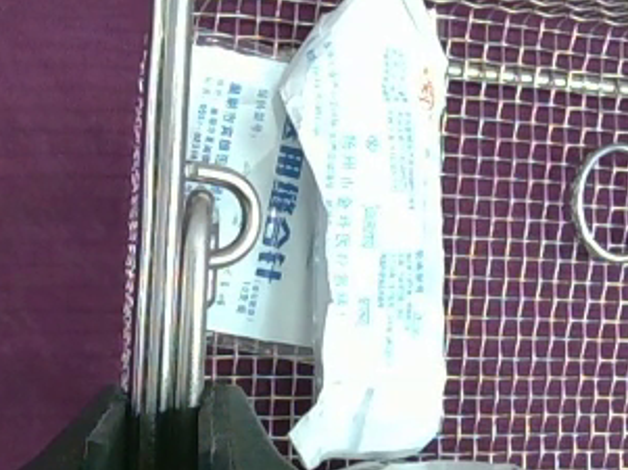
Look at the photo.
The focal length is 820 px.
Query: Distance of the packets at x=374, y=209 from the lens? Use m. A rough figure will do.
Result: 0.19 metres
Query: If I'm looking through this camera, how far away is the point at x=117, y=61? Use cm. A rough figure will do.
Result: 19 centimetres
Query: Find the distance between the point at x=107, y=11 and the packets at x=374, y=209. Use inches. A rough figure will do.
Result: 3 inches
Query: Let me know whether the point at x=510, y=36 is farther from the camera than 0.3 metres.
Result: nope
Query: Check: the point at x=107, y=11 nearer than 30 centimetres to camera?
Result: yep
